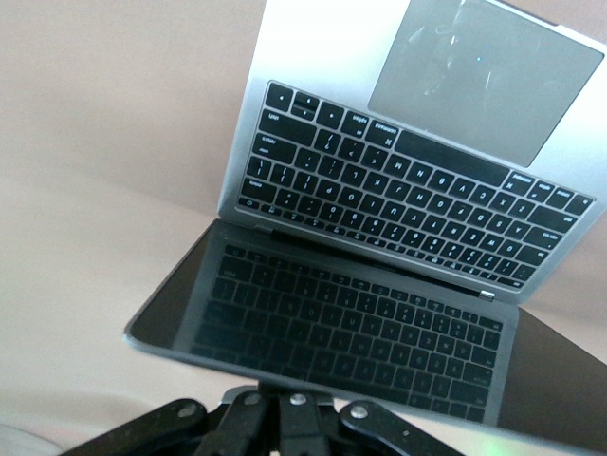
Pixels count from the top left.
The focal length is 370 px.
* **farther target (the surface at <164, 34>, the surface at <558, 208>):** surface at <558, 208>
* **the surface at <418, 300> depth estimate (mm):** 290
* **the surface at <38, 313> to the surface at <418, 300> dist (mm):** 369
* **viewer distance to the surface at <38, 313> (mm):** 368
* **distance from the surface at <231, 19> to the surface at <488, 49> (mm):** 169
